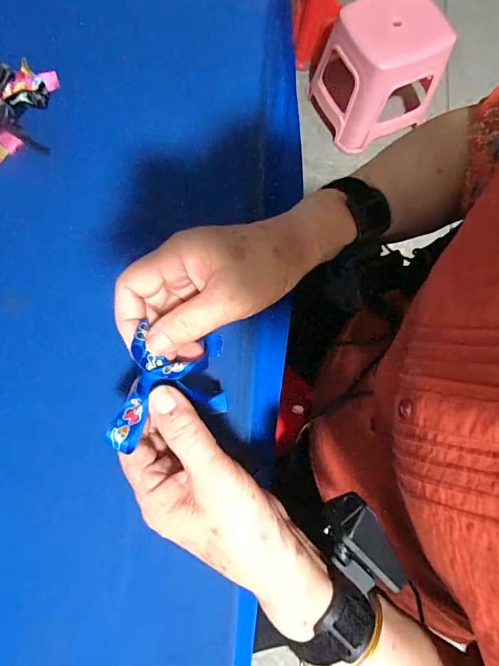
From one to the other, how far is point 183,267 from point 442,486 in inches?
7.56

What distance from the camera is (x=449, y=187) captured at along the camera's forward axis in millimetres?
322

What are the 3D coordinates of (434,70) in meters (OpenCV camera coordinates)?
(0.482, -0.697, 1.086)

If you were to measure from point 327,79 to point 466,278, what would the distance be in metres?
1.137

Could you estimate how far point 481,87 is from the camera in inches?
55.63

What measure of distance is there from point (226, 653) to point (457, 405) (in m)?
0.476

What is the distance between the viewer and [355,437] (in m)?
0.396

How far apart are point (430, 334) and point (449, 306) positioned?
20mm

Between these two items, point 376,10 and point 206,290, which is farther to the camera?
point 376,10

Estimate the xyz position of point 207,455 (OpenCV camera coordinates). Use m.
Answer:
(-0.026, 0.070, 0.237)

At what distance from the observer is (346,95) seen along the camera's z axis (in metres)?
1.129

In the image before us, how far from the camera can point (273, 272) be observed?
0.847 feet

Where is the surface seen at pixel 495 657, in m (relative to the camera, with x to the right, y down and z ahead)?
(0.122, 0.162, 0.223)

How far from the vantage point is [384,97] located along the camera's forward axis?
111.5 centimetres

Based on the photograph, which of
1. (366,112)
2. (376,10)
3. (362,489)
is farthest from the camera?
(366,112)

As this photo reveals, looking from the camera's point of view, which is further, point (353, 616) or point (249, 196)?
point (249, 196)

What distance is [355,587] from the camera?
0.274 m

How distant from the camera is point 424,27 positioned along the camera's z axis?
3.437 feet

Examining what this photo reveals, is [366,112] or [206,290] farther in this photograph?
[366,112]

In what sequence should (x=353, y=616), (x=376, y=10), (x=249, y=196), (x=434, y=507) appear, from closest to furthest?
(x=434, y=507)
(x=353, y=616)
(x=249, y=196)
(x=376, y=10)

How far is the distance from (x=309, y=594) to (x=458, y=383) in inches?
5.84

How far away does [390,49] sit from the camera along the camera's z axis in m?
1.028
